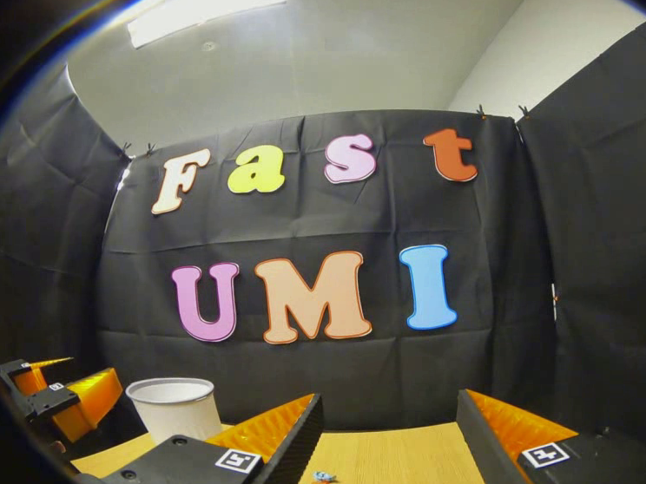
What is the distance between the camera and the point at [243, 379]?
90.7 centimetres from the camera.
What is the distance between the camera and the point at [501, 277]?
88.4 centimetres from the camera.
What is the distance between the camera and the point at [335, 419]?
80.2 centimetres from the camera.
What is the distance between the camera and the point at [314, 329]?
94.0 centimetres from the camera.
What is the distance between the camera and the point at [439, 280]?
92.9 centimetres from the camera.
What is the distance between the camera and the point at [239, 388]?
89.5 centimetres from the camera.
